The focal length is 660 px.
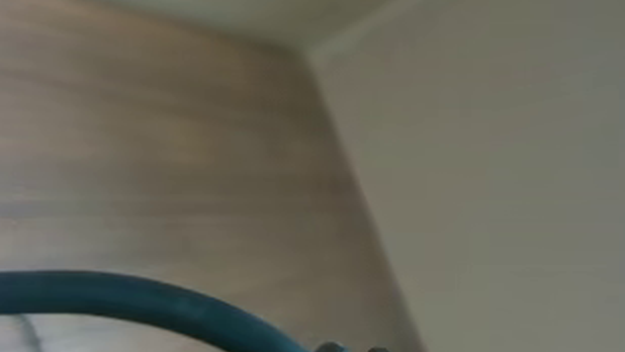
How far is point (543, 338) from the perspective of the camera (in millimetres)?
849

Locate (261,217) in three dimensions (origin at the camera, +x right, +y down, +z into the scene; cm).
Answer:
(-5.6, 4.7, 76.7)

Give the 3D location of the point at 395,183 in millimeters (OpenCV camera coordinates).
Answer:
(123, 10, 956)

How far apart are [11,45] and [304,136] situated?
1.381 ft

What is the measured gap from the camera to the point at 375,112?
972 mm

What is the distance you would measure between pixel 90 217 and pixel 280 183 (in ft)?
0.954

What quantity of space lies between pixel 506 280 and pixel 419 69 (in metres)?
0.318

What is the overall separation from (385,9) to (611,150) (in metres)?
0.378

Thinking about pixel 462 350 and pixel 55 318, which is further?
pixel 462 350

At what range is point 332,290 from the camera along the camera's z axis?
817mm

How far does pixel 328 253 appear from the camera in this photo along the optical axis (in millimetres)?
846

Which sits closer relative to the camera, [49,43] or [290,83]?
[49,43]

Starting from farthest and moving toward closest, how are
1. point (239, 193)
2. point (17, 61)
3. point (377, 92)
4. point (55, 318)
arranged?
point (377, 92) → point (239, 193) → point (17, 61) → point (55, 318)

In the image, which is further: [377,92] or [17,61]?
[377,92]

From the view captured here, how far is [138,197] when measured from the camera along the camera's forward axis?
24.76 inches

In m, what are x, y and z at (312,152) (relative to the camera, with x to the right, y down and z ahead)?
(0.002, -0.033, 0.919)

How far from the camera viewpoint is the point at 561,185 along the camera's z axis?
0.829 m

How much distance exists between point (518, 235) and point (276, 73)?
40.1 cm

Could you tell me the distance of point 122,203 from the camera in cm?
61.1

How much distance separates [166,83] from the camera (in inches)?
28.76

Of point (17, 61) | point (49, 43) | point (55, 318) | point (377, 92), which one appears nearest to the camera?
point (55, 318)

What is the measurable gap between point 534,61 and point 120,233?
562 millimetres

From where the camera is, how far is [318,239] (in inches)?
32.99
